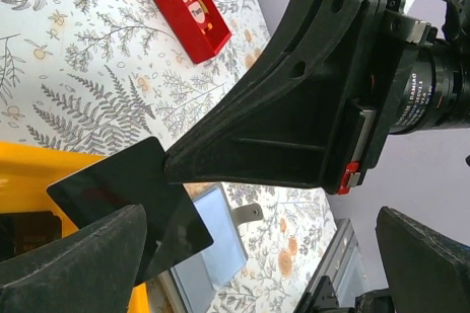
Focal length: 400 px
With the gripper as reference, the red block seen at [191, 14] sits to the left.
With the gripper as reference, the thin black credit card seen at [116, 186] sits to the left.
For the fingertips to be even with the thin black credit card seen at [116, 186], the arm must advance 1.1 in.
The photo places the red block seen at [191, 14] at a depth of 17.7 in.
